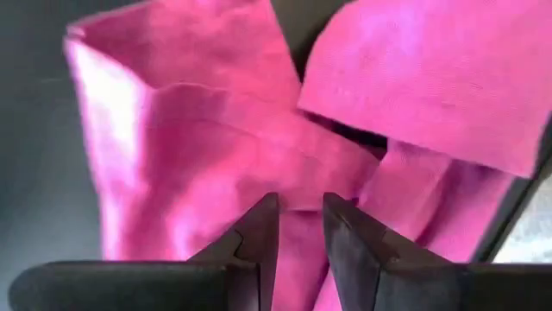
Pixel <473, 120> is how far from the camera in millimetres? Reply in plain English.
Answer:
It's roughly 100 mm from the lens.
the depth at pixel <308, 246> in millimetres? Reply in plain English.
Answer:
Estimated at 118 mm.
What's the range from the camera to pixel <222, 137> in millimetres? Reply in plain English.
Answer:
That's 112 mm.
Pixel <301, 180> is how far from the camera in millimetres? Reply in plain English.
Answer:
113 mm from the camera.
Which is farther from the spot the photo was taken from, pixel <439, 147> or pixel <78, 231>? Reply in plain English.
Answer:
Pixel <78, 231> is further away.
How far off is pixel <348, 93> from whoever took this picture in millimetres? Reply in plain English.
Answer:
Its depth is about 109 mm.
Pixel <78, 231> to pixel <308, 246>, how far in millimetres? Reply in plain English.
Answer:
The distance is about 103 mm.
